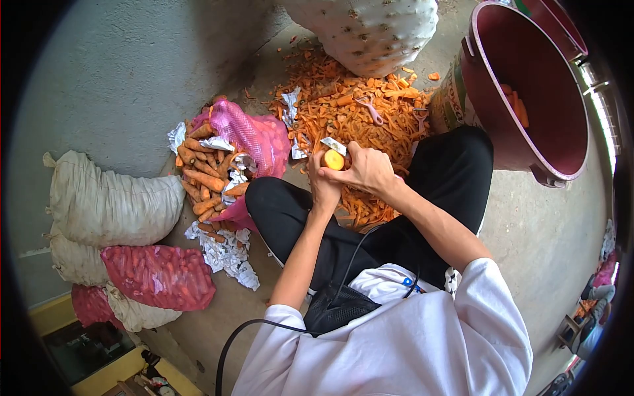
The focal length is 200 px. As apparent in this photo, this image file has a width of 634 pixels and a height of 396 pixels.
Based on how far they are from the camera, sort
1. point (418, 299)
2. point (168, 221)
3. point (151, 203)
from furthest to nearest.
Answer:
point (168, 221), point (151, 203), point (418, 299)

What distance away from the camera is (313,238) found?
0.398 meters

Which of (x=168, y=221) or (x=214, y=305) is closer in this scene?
(x=168, y=221)

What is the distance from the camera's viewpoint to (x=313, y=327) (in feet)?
1.052

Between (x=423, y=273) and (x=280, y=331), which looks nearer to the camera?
(x=280, y=331)

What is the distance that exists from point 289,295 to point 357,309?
131 mm

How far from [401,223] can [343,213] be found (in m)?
0.449

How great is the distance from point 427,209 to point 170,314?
5.094ft

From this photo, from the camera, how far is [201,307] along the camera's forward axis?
0.881 metres

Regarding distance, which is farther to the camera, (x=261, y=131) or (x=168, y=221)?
(x=168, y=221)

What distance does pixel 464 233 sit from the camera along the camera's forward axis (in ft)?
0.879

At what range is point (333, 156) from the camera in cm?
37.5

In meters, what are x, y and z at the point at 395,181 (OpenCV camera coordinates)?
(0.135, -0.030, 0.336)

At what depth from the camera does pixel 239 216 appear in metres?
0.755

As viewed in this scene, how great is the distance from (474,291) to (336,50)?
0.771 meters

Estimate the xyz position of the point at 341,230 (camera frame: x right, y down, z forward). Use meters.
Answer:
(0.052, 0.071, 0.447)

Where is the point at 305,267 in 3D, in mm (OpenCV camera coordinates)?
(-25, 134, 382)

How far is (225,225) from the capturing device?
3.007ft

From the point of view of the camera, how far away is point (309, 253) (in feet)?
1.283

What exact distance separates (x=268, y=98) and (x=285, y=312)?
86.1cm

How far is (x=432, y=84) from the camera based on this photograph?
2.115ft

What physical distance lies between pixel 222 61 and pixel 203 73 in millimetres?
112

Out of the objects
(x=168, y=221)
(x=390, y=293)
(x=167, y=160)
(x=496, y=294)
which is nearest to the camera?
(x=496, y=294)
